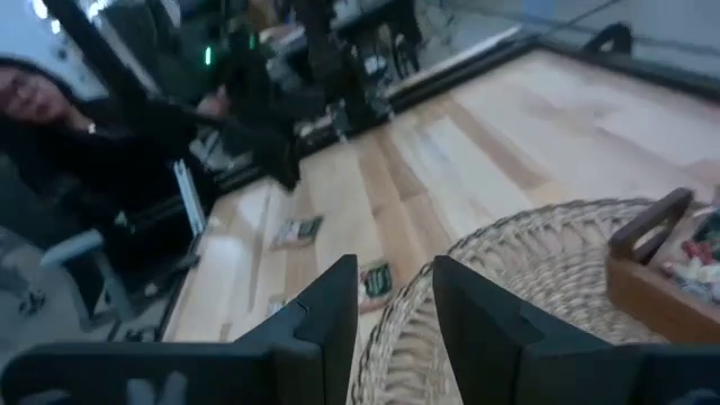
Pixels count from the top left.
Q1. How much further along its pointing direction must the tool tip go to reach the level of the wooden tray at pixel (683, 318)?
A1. The wooden tray at pixel (683, 318) is 85 millimetres ahead.

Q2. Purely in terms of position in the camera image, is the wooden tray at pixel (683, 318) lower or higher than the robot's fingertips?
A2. In the camera image, the wooden tray at pixel (683, 318) appears lower than the robot's fingertips.

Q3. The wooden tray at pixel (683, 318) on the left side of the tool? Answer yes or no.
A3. No.

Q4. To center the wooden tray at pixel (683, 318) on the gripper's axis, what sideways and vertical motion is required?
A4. In the gripper frame, pointing the fingers straight at the wooden tray at pixel (683, 318) calls for a shift of 185 millimetres to the right and 86 millimetres down.

